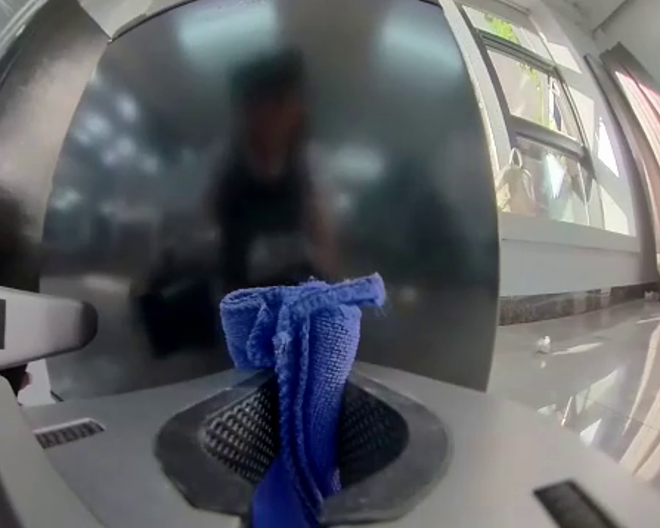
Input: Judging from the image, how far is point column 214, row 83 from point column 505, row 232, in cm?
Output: About 88.2cm.
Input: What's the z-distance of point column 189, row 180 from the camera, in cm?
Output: That's 12.5cm.
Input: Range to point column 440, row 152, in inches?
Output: About 5.4in.
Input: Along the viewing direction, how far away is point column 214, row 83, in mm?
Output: Point column 214, row 83 sits about 120mm away.
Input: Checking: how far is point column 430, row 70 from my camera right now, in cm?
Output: About 13.0cm from the camera.
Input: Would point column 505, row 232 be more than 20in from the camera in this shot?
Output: Yes.
